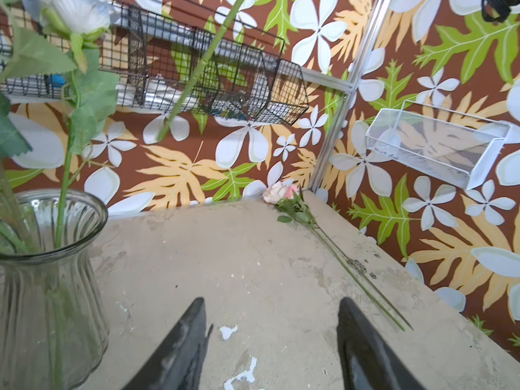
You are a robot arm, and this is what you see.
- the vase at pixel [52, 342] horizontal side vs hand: Left
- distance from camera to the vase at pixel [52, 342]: 25.0 centimetres
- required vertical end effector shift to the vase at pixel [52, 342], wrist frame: Down: 16.9 centimetres
